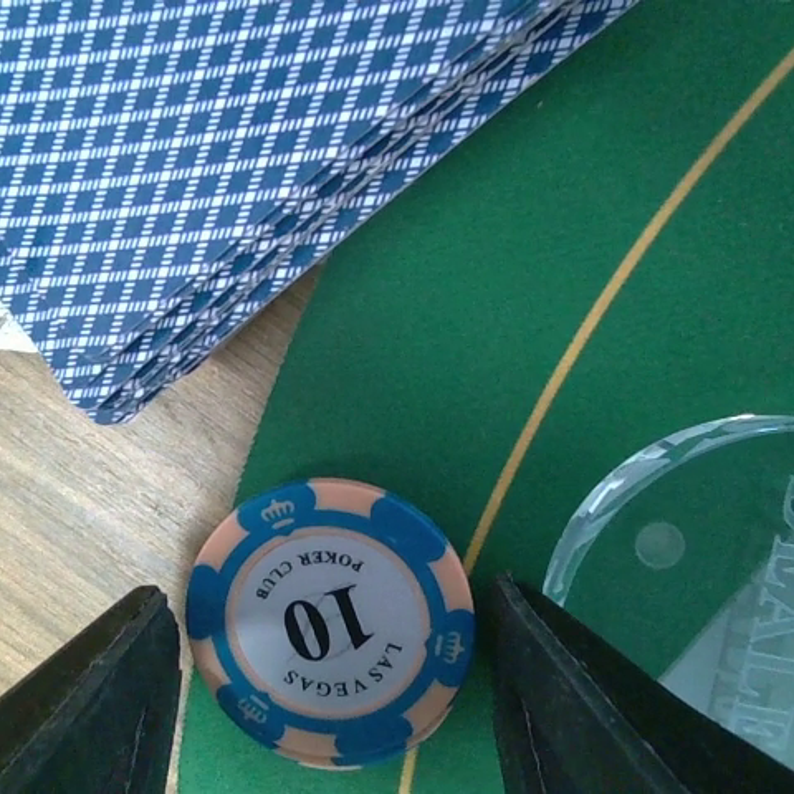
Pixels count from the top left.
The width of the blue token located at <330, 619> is 1.6 inches.
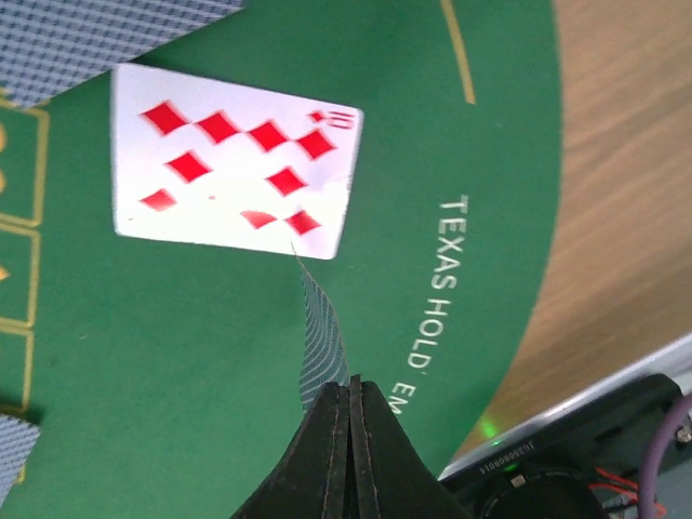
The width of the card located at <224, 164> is 2.4 inches.
